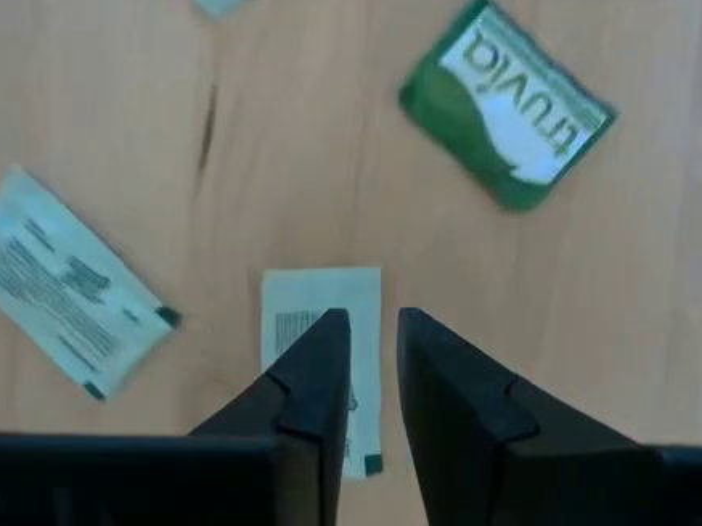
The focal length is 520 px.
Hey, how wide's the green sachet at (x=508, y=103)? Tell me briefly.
The green sachet at (x=508, y=103) measures 5.2 cm across.
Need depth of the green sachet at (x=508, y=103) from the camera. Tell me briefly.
From the viewpoint of this photo, the green sachet at (x=508, y=103) is 14.5 cm away.
